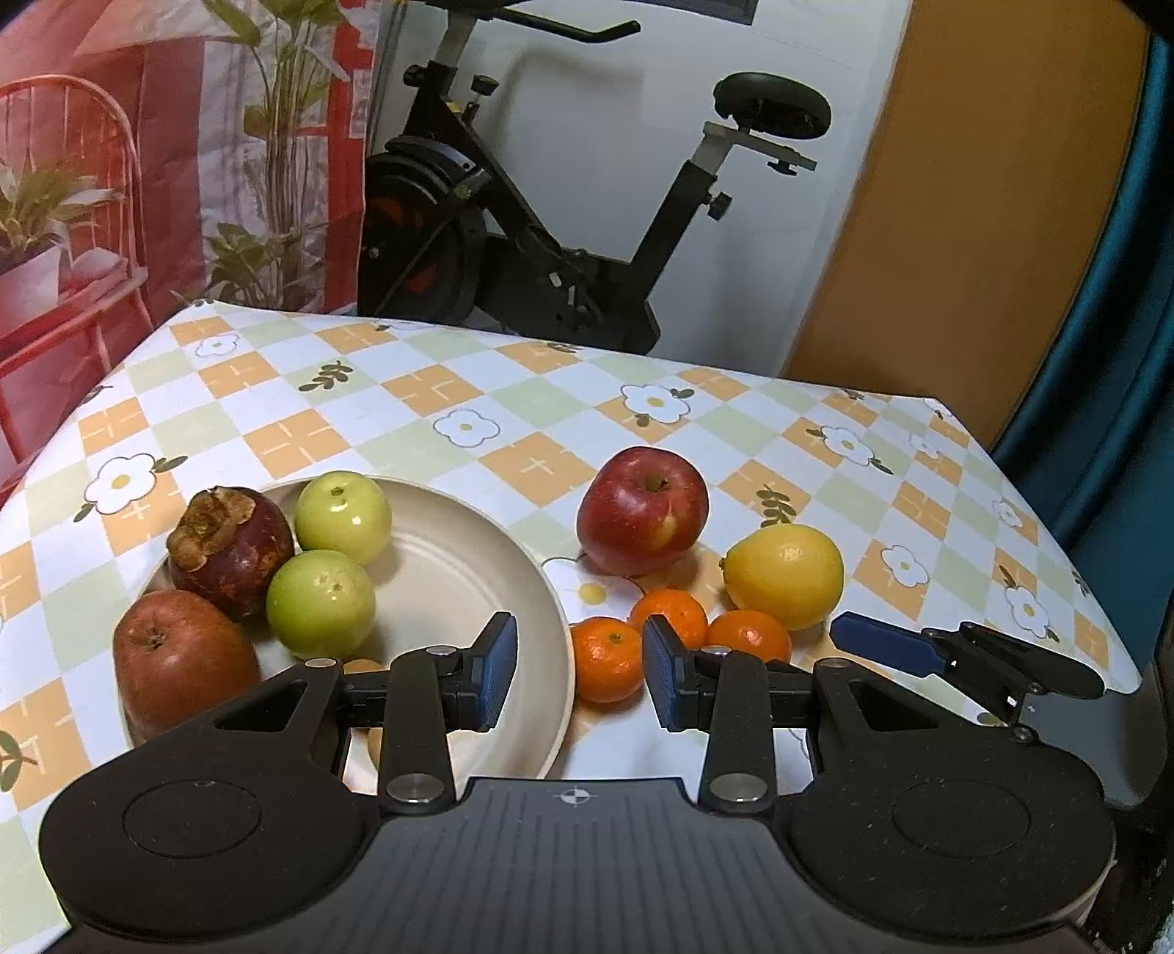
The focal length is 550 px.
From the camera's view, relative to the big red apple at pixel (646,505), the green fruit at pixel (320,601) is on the left.
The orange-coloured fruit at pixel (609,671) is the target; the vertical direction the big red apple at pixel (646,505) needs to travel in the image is down.
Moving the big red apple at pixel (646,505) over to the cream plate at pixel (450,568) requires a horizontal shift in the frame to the left.
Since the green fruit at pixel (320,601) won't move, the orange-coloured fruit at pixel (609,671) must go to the left in the image to meet it.
